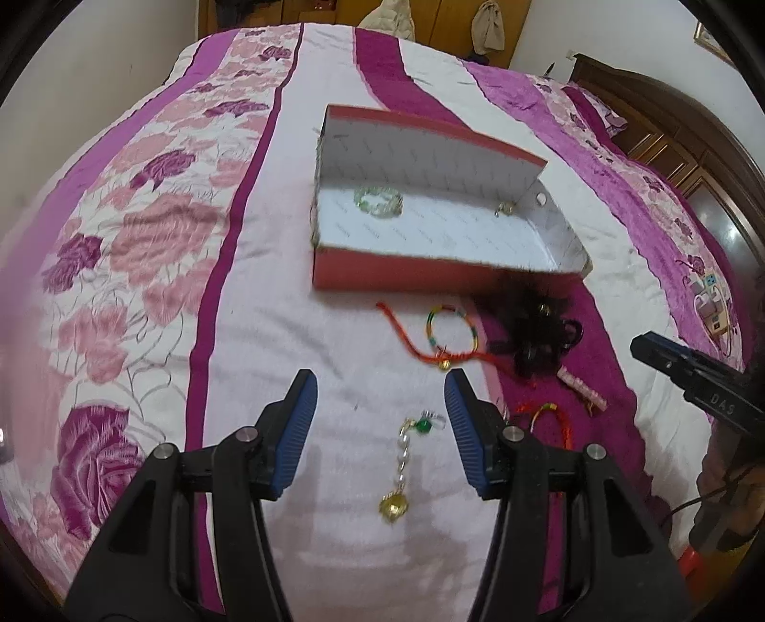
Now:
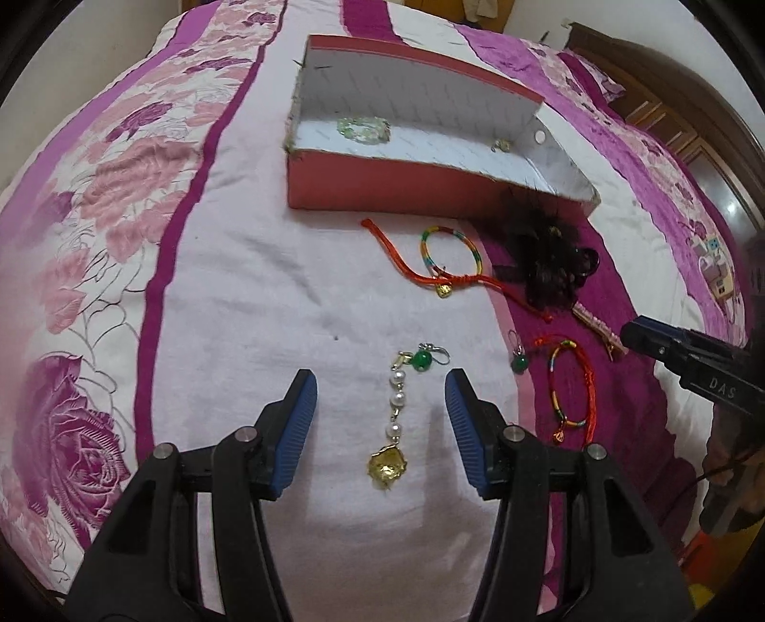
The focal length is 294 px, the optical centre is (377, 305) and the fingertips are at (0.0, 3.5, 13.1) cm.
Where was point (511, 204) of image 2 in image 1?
[507, 286]
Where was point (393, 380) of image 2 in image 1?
[401, 442]
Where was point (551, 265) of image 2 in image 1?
[537, 341]
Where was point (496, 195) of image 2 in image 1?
[494, 280]
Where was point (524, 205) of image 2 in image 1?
[519, 286]
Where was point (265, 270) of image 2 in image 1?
[294, 347]
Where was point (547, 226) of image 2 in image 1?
[538, 304]
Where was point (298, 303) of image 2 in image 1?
[323, 377]
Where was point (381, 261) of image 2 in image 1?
[393, 341]
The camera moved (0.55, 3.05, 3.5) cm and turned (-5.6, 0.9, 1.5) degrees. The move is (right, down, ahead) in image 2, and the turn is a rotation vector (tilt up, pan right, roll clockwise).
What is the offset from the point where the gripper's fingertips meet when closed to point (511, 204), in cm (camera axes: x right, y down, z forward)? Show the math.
Match in image 1: (507, 286)
Lens distortion: too large to triangulate
Depth ≈ 17.9 cm
Right of the camera ≈ 9.2 cm
Down from the camera ≈ -7.0 cm
Offset = (right, down, depth) − fingertips = (9.2, -7.0, 17.9) − (0.0, 3.5, 13.1) = (9.2, -10.5, 4.8) cm
Is that point where the fingertips would close? no
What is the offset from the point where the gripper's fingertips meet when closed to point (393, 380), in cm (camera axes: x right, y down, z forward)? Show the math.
Match in image 1: (401, 442)
Lens distortion: too large to triangulate
Depth ≈ 13.9 cm
Right of the camera = (x − centre x) × depth ÷ focal length = (393 − 377) × 13.9 ÷ 294 = 0.8 cm
Down from the camera = (y − centre y) × depth ÷ focal length = (380 − 305) × 13.9 ÷ 294 = 3.5 cm
Offset = (right, down, depth) − fingertips = (0.8, 3.5, 13.9) − (0.0, 3.5, 13.1) = (0.8, 0.0, 0.8) cm
Is that point where the fingertips would close? maybe
